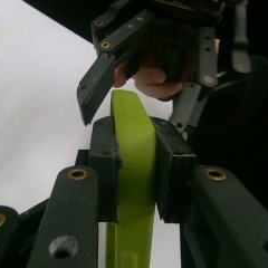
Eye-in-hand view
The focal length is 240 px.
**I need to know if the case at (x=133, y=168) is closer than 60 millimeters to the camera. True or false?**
False.

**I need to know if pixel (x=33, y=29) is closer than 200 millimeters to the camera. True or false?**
False.

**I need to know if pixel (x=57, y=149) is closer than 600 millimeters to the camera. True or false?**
True.

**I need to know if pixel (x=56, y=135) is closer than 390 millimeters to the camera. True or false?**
True.

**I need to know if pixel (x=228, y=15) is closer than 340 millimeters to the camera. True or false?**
True.

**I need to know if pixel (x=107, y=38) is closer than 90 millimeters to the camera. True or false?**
False.

